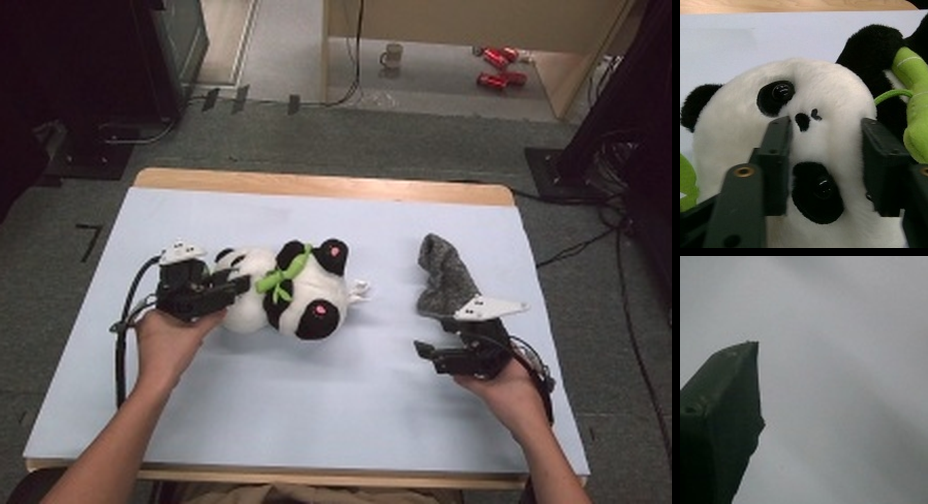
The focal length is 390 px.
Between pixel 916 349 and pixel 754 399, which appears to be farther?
pixel 916 349

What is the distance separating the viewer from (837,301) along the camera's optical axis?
0.170 metres

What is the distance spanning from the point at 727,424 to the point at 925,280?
0.126 meters

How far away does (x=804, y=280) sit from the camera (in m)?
0.179

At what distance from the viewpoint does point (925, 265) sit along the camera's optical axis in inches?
6.76

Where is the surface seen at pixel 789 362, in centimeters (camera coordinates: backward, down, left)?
(-16.2, -0.8, 0.5)

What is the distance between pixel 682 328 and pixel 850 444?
9.3cm

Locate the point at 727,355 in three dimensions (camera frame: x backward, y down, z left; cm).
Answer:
(-9.3, -0.6, 1.8)

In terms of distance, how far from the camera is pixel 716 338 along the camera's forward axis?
0.569 ft

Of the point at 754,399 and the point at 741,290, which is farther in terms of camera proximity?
the point at 741,290

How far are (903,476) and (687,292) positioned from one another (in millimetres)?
129

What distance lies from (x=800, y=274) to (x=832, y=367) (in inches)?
2.06

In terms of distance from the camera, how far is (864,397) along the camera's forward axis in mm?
149

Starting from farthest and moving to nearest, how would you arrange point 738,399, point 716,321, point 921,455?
point 716,321 > point 921,455 > point 738,399

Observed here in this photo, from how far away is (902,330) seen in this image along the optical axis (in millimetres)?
159

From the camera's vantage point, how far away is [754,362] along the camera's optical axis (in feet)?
0.316

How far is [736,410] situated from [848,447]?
0.225 ft

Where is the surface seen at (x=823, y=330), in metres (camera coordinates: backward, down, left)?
(-0.165, -0.022, -0.009)

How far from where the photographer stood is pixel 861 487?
13.6 cm

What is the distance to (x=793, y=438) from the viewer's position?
5.81 inches

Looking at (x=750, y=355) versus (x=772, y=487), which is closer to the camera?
(x=750, y=355)

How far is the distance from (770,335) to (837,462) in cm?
6.2

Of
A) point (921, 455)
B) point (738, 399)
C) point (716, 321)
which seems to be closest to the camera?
point (738, 399)
